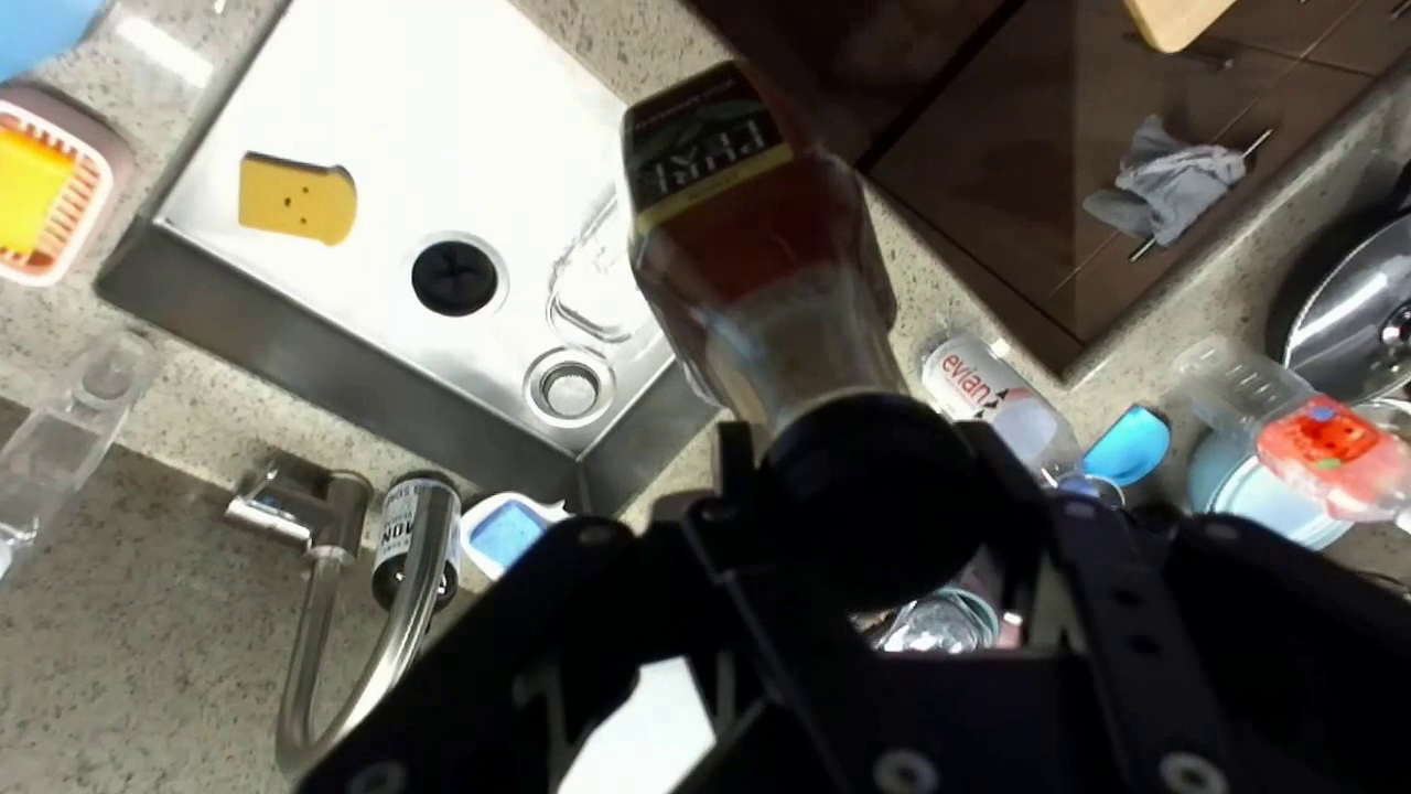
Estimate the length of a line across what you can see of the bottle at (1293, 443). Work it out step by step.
Physical size ~ 9.7 cm
Endpoints: (1274, 473), (1324, 395)
Size in pixels = sqrt((1324 - 1274)**2 + (473 - 395)**2) = 93 px
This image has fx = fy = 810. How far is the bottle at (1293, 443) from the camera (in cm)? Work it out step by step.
Distance = focal length * physical size / size in pixels = 810 * 9.7 / 93 = 84.5 cm
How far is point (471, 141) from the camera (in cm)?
80.6
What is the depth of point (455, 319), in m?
0.907
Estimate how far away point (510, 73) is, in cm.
77.7
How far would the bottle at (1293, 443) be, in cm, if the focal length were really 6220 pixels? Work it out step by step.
Distance = focal length * physical size / size in pixels = 6220 * 9.7 / 93 = 648.8 cm
